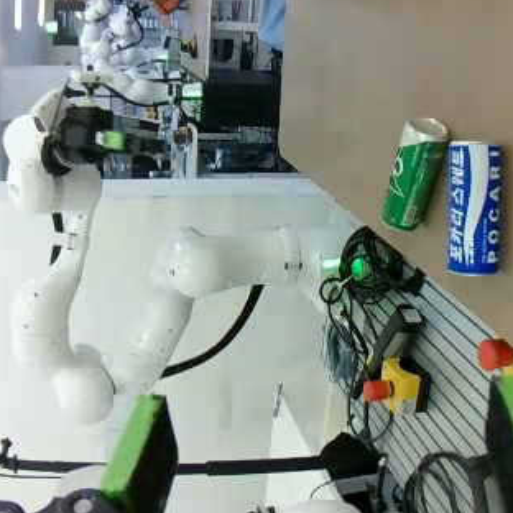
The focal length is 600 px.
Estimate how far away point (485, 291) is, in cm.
61.2
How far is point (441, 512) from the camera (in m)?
0.881
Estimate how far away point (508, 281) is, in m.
0.575
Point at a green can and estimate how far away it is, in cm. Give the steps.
Position in the image: (416, 175)
Edge pixels: (398, 228), (430, 119)
Size in pixels = √((430 − 398)² + (228 − 119)²) = 114 px
Actual size ≈ 13.9 cm
Distance from the camera = focal length × actual size ÷ size in pixels = 600 × 13.9 ÷ 114 = 73.2 cm
